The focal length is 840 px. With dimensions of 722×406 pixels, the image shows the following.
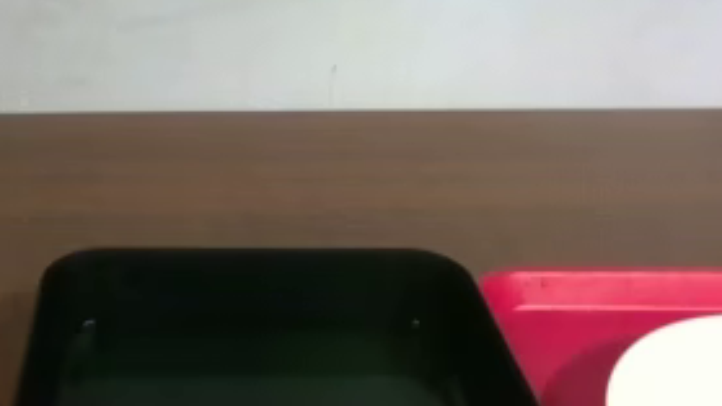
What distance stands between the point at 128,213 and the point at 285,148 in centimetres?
13.9

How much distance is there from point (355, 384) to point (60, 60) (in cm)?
35.3

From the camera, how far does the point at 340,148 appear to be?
592 mm

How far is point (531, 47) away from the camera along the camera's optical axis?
2.169 feet

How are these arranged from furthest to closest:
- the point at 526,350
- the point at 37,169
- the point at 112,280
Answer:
the point at 37,169, the point at 526,350, the point at 112,280

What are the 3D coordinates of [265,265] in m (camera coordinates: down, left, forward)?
(0.028, 0.045, 0.384)

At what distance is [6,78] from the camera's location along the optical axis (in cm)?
58.1

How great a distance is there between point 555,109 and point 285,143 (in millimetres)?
227

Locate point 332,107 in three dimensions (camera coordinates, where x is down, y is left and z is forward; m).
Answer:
(-0.073, 0.024, 0.650)

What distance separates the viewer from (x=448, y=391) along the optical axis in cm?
37.5

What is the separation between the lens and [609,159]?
0.62m

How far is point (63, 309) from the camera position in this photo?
358 millimetres

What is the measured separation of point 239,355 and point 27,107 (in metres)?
0.32

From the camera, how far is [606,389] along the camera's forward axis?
0.39 meters

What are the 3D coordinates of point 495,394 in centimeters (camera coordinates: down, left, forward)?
(7.7, -5.2, 35.1)

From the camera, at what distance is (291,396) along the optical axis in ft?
1.17

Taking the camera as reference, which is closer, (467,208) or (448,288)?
(448,288)

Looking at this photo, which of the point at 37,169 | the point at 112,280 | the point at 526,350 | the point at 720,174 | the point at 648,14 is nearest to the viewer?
the point at 112,280

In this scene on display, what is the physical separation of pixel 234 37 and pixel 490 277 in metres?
0.28

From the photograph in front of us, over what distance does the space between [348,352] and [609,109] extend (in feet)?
1.29

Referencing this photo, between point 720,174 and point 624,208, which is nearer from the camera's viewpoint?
point 624,208

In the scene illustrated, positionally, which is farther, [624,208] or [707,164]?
[707,164]

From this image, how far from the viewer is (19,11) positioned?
561 millimetres
